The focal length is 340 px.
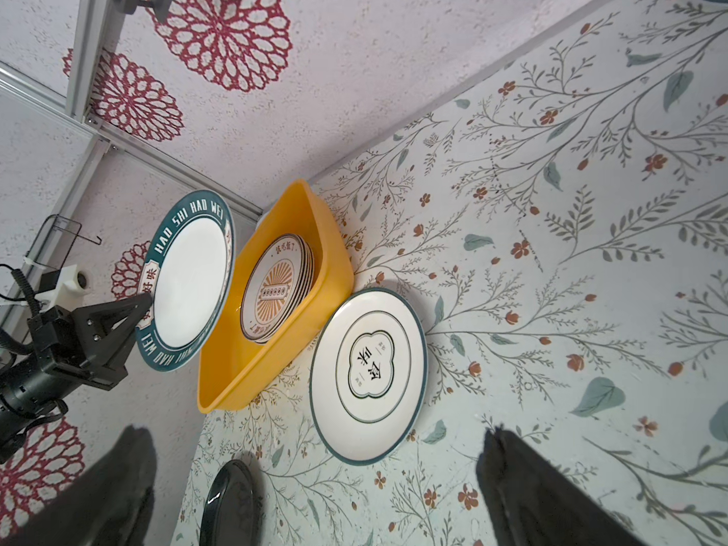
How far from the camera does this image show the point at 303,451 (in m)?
0.442

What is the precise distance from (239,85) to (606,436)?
612 millimetres

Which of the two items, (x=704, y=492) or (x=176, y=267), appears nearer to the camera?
(x=704, y=492)

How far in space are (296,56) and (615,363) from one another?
50.5 cm

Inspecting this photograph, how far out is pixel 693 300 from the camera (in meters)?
0.244

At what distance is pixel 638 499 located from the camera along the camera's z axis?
23.1 centimetres

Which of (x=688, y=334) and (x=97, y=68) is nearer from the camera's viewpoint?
(x=688, y=334)

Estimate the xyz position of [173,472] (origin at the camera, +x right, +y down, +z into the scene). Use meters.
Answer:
(-0.390, 0.379, 0.675)

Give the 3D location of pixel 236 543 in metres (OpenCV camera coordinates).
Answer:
(-0.176, 0.343, 0.465)

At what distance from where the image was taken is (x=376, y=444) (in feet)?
1.191

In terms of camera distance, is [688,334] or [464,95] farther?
[464,95]

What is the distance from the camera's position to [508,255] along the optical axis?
34.0 centimetres

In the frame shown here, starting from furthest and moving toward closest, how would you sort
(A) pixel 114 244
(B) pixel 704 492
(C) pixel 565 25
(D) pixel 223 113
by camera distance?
1. (A) pixel 114 244
2. (D) pixel 223 113
3. (C) pixel 565 25
4. (B) pixel 704 492

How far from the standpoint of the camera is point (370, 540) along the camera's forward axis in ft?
1.113

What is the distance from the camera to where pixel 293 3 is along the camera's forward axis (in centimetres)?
42.1

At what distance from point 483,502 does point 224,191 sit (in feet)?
2.529

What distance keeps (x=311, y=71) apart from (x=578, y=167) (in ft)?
1.258

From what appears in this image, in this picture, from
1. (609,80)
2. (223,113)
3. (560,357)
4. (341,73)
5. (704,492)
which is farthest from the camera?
(223,113)

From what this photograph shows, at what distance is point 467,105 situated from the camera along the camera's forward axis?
1.455ft

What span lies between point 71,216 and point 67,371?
41.4cm

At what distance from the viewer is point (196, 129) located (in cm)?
63.9

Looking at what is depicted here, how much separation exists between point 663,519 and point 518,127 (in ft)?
1.042

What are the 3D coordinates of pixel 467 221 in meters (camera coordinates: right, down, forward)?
(0.109, -0.053, 0.385)
